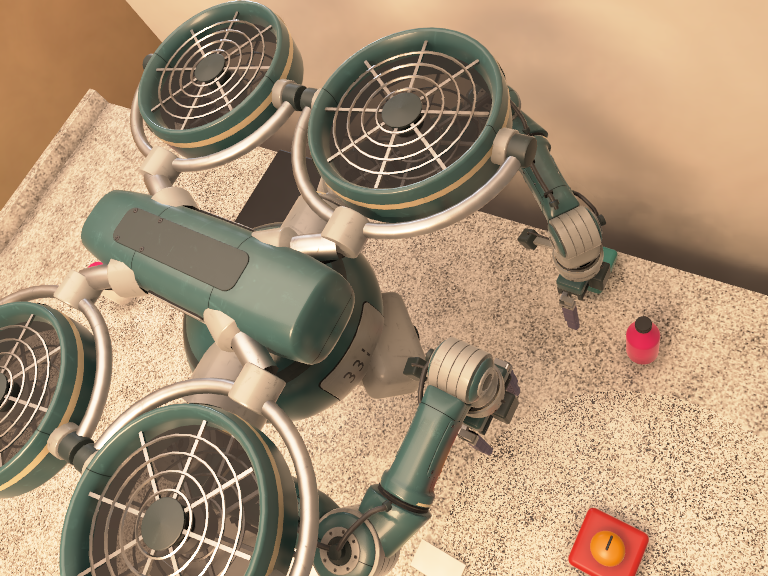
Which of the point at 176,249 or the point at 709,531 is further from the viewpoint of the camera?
the point at 709,531

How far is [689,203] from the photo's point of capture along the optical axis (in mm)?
1189

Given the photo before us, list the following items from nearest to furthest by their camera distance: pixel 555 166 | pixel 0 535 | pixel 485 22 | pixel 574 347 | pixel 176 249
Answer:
pixel 176 249 → pixel 555 166 → pixel 485 22 → pixel 574 347 → pixel 0 535

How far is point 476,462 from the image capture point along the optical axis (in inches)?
45.33

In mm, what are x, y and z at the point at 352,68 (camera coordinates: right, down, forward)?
(-39, -271, 773)

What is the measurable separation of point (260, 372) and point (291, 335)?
50 millimetres

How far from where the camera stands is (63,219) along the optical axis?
1841 millimetres

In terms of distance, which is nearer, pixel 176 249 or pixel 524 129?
pixel 176 249

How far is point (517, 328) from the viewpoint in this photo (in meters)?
1.23

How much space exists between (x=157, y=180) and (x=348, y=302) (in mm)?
327

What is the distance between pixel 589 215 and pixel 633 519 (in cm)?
54.0

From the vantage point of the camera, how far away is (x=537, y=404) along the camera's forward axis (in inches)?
45.54

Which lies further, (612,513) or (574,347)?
(574,347)

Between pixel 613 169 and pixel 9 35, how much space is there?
8.166ft

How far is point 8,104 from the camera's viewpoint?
261.0 cm

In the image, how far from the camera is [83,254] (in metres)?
1.75

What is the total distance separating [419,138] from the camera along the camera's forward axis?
692 mm

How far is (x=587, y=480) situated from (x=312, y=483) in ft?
2.15

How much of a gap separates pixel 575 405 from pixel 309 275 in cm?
67.8

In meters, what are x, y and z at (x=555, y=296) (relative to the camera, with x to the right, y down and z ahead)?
(0.337, 0.017, 1.230)

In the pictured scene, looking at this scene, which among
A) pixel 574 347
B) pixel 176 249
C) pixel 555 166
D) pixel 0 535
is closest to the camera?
pixel 176 249

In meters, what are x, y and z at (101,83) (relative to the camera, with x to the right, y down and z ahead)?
(-1.315, -0.952, 2.915)

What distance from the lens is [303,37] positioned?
4.356ft
